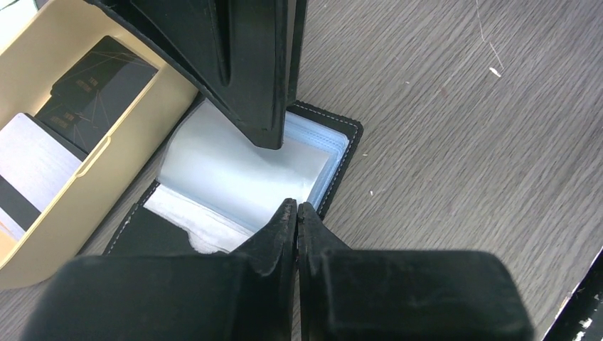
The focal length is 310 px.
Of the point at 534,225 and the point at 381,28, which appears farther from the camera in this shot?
the point at 381,28

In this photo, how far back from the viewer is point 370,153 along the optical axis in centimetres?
18.3

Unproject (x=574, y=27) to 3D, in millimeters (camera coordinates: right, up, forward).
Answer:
(173, 92, 194)

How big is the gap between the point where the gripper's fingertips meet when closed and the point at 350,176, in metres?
0.046

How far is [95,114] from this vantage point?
0.652ft

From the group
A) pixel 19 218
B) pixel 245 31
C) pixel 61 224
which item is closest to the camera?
pixel 245 31

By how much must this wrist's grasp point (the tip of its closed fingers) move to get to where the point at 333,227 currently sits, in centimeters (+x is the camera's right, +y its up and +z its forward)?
(2.0, -1.3, 2.3)

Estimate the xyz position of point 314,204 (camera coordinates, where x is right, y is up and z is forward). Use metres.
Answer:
(0.007, -0.018, 0.167)

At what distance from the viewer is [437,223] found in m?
0.167

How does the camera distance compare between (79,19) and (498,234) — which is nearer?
(498,234)

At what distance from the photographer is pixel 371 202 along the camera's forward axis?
0.174 metres

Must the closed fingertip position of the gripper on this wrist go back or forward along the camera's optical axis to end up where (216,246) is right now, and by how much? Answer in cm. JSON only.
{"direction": "forward", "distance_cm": 1.9}

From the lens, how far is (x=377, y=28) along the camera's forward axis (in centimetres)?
20.9

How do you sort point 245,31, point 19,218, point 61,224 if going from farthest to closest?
point 19,218, point 61,224, point 245,31

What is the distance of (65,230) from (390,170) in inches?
7.09

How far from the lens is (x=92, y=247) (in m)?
0.184

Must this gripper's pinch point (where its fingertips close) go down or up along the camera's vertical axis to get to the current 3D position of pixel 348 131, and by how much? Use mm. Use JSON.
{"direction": "up", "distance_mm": 42}

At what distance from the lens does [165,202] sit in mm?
182

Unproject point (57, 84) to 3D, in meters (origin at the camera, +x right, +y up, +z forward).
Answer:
(-0.169, 0.061, 0.210)

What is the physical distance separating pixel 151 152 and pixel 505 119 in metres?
0.215

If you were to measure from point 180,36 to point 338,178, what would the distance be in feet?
0.349

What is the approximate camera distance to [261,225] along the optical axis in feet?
0.549

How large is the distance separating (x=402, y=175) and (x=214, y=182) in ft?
0.354

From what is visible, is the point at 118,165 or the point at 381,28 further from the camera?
the point at 381,28

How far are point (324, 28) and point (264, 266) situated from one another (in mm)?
189

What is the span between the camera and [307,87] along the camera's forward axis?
20.1cm

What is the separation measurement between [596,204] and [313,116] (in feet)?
0.522
